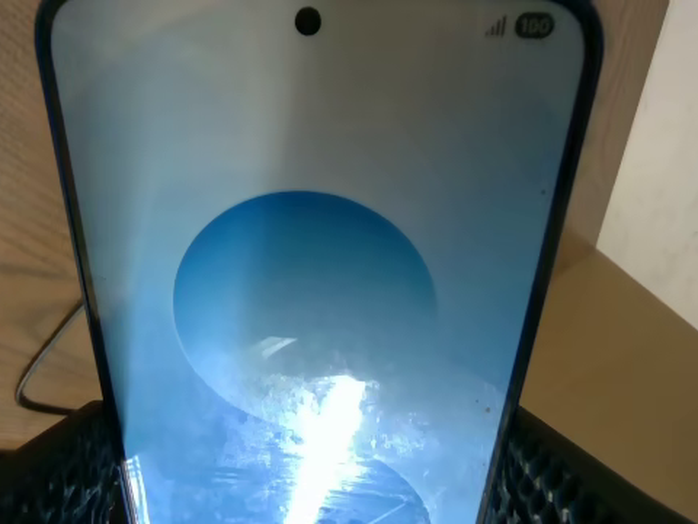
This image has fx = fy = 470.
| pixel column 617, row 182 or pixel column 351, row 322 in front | pixel column 351, row 322 |
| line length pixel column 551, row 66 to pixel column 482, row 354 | 0.04 m |
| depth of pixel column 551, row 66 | 0.06 m |
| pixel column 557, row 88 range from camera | 0.06 m |
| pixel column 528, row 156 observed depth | 0.07 m |
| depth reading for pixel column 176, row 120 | 0.06 m |
